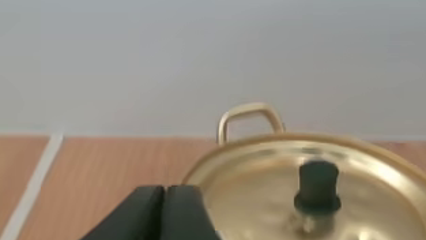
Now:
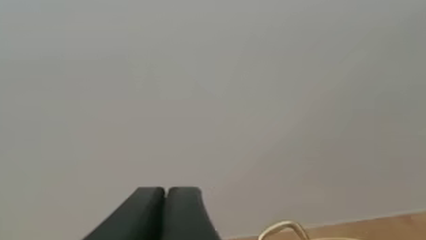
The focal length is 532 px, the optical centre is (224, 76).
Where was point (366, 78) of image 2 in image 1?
out of view
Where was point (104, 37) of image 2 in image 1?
out of view
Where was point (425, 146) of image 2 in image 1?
out of view
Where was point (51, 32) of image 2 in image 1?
out of view
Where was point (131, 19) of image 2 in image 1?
out of view
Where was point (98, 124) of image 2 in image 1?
out of view
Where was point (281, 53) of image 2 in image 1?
out of view
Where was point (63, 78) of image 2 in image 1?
out of view
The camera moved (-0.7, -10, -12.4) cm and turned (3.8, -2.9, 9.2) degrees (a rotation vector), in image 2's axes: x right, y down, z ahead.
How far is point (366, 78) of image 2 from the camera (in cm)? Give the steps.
Match in image 1: out of view, so can't triangulate
Depth ≈ 57.6 cm
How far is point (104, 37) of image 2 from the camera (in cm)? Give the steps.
Match in image 1: out of view, so can't triangulate
Depth ≈ 54.7 cm
